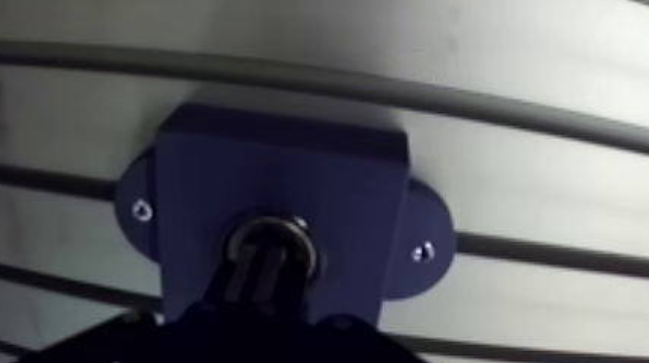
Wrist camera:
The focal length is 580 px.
From this vantage point, how far off is the point at (144, 94), in millimeters?
187
Find the depth of the point at (96, 53). (in millimeters)
187
Guess how far the point at (188, 88) is from the lens. (in millimeters)
185
depth of the point at (133, 89)
(in millimeters)
187
Depth estimate for the point at (297, 135), please. (in millimeters)
173
Give me the range from the camera to the point at (221, 279). (in millimeters)
161
If you measured straight from the point at (96, 53) to the point at (47, 21) with a ruler, what would you get, in millimeters?
21
